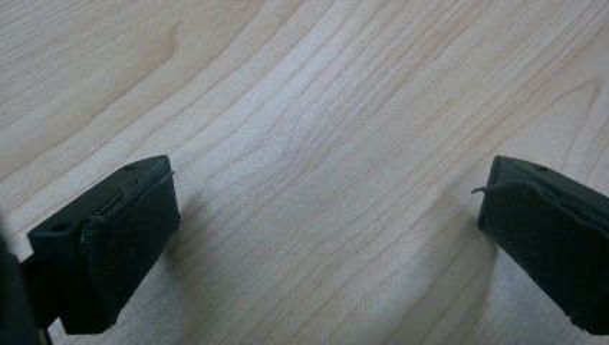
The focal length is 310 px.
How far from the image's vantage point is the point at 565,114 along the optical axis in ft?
0.374

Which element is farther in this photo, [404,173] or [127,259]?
[404,173]

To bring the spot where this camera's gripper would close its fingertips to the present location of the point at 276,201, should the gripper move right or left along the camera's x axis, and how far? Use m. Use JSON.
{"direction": "left", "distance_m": 0.019}

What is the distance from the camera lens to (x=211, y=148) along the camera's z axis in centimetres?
10.8

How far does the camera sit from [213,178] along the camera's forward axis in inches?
4.10

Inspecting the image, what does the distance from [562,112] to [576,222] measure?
77mm

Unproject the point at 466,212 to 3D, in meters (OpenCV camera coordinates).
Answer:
(0.052, 0.013, 0.099)

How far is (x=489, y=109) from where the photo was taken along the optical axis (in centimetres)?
11.5

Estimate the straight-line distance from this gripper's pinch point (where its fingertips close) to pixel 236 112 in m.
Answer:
0.042

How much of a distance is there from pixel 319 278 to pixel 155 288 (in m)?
0.048

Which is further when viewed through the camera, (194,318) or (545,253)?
(194,318)

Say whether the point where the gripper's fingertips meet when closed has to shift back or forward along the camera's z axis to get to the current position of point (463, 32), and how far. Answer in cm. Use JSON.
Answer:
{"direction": "forward", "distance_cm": 1.8}

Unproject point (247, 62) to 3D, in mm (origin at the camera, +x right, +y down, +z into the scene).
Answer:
(-23, -44, 123)

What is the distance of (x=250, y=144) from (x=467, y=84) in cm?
8.6

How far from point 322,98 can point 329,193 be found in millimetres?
37

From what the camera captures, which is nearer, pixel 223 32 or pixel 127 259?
pixel 127 259

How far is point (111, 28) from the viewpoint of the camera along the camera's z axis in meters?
0.131

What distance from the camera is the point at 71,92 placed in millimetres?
118

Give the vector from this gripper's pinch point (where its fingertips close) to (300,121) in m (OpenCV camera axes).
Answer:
(-0.011, -0.020, 0.001)

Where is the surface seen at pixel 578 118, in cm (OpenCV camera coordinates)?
(10.0, -2.0, 11.3)

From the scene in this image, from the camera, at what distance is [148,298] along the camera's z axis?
0.294 ft

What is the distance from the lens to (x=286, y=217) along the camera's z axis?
0.099 m

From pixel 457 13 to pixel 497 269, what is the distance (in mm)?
107

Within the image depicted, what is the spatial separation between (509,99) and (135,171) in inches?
5.03

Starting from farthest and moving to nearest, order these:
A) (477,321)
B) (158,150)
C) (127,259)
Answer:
(158,150), (477,321), (127,259)

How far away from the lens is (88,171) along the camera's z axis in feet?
0.344

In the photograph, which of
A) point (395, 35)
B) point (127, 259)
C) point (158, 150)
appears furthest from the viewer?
point (395, 35)
